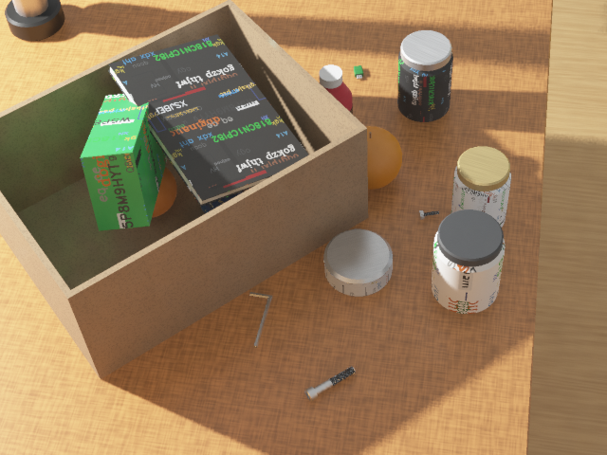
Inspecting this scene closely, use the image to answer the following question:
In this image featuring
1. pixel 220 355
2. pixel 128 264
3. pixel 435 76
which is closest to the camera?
pixel 128 264

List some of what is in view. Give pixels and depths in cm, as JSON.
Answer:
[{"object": "jar", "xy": [482, 182], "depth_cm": 129.1}, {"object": "hex key", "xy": [264, 315], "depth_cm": 131.2}, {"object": "box", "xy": [122, 165], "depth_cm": 120.1}, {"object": "can", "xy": [358, 263], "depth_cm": 131.5}]

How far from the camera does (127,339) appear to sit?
4.116 ft

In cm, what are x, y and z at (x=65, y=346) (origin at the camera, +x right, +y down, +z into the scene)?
(-28.9, 14.5, 130.5)

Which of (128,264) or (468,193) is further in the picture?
(468,193)

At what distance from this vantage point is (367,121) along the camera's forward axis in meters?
1.51

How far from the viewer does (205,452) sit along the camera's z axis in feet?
3.96

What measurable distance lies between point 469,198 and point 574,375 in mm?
805

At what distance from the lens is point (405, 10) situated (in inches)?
64.91

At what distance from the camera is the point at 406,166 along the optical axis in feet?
4.77

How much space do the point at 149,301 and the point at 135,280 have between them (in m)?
0.05

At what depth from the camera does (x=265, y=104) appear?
1348 millimetres

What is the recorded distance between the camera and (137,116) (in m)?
1.27

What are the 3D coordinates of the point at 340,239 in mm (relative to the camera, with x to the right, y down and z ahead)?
(46, 15, 1339)

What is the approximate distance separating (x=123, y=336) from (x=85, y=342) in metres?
0.05

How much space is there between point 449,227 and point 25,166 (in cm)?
55.5

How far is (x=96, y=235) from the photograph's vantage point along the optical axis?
4.610 ft
